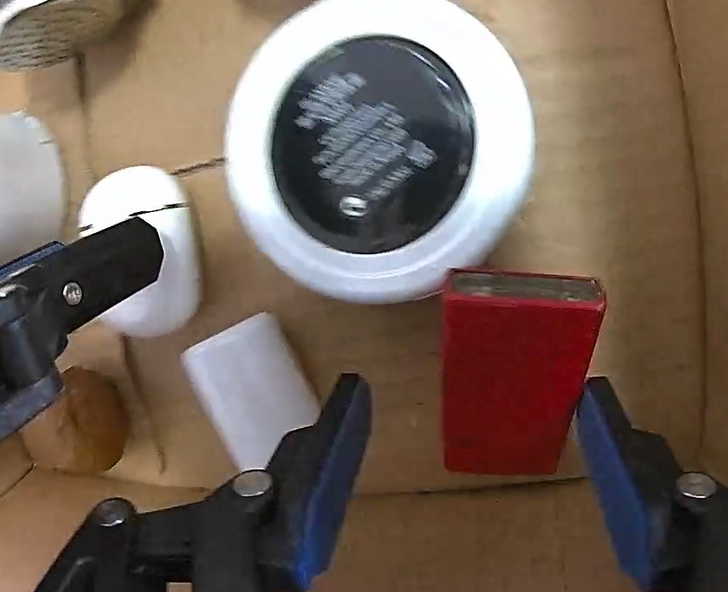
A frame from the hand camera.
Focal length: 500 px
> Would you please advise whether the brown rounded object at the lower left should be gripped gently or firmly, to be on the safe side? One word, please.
Gently
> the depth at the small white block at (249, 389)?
13.6 centimetres.
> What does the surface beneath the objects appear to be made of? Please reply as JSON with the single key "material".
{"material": "cardboard"}
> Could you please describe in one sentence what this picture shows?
Black and blue gripper fingers reach over several objects on a cardboard surface, including a round white item with a dark printed centre, a red box and some smaller white items.
